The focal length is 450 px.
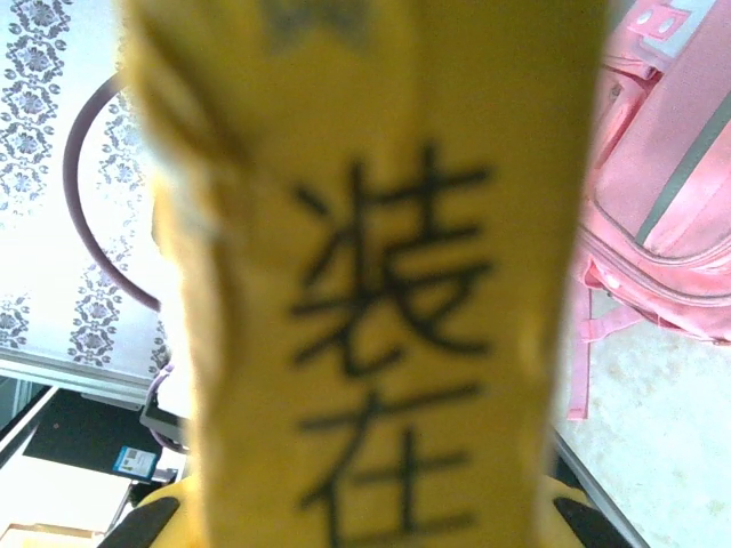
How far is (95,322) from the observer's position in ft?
2.437

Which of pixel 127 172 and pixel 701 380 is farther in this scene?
pixel 127 172

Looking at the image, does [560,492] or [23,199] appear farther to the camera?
[23,199]

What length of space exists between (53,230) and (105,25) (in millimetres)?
315

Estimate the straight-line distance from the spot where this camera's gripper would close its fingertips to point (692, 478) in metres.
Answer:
0.382

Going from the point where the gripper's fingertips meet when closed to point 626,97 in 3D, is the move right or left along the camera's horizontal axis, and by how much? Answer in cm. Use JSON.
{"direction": "right", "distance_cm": 22.0}

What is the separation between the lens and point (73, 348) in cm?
75.2

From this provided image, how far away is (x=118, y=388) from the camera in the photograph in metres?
0.757

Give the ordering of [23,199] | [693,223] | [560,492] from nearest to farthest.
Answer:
[560,492]
[693,223]
[23,199]

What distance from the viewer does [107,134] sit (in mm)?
660

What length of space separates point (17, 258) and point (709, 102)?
2.910 feet

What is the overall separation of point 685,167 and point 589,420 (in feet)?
0.904

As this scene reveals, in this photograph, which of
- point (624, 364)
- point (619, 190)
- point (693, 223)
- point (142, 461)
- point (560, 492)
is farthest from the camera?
point (142, 461)

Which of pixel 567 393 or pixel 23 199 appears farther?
pixel 23 199

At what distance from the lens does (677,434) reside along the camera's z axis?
1.210 ft

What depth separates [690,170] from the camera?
30.2 centimetres

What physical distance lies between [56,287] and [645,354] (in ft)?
2.716

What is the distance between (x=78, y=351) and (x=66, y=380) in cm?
5.1

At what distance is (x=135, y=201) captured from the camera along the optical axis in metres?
0.698

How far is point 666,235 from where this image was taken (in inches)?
12.20

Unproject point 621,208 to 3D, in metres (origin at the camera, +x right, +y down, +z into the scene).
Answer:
(0.202, -0.052, 0.353)

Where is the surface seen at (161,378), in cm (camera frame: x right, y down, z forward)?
(-20.8, 10.6, 44.9)

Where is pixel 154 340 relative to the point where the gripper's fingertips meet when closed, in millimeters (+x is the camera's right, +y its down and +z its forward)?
(-368, 80, 671)

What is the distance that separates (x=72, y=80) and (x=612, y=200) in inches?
27.93

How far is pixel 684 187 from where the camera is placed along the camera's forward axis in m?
0.304

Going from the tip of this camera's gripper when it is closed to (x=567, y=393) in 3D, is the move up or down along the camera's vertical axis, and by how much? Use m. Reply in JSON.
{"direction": "down", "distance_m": 0.099}

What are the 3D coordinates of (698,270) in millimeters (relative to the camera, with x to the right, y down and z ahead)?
(209, -2, 279)
